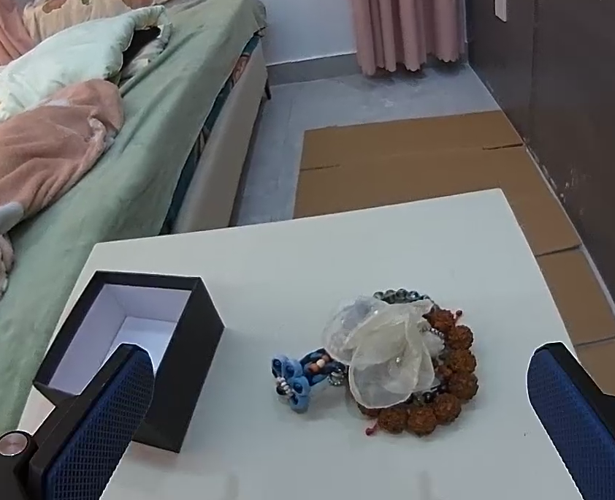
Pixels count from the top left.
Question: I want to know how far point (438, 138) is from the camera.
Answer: About 1.30 metres

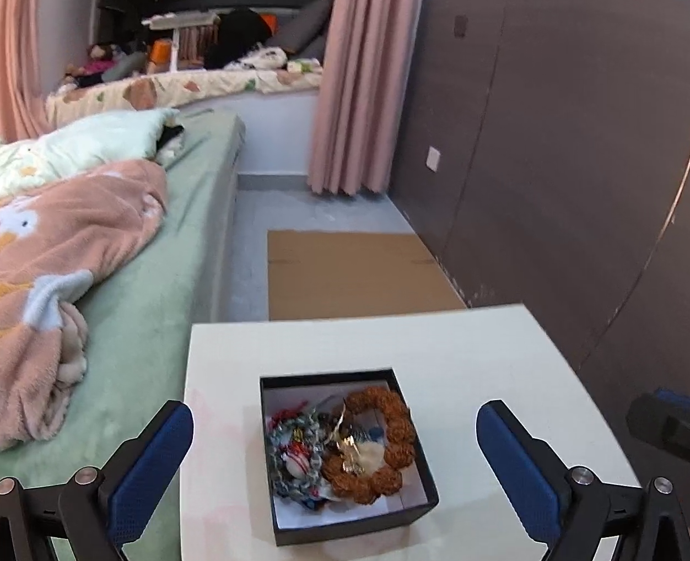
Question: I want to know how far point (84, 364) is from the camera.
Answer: About 0.26 metres

